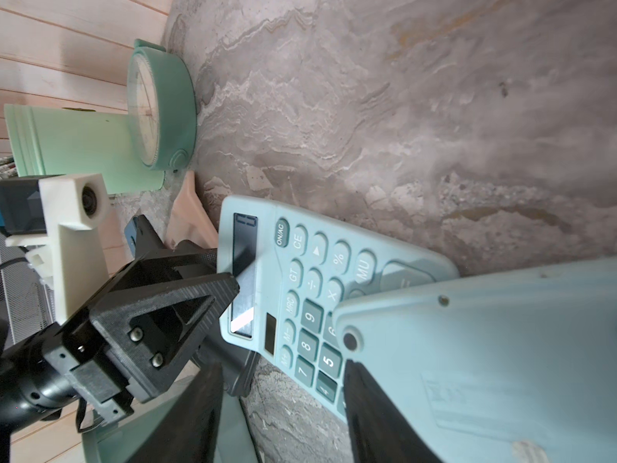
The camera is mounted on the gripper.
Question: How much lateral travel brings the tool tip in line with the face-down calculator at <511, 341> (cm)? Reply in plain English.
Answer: Close to 7.9 centimetres to the right.

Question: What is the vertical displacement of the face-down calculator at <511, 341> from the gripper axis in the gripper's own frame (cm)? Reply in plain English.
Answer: 1.4 centimetres up in the tool frame.

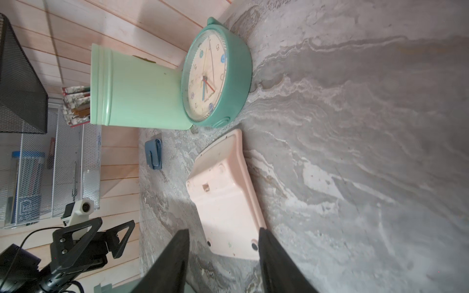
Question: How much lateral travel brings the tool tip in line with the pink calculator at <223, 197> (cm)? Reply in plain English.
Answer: Close to 0.4 centimetres to the left.

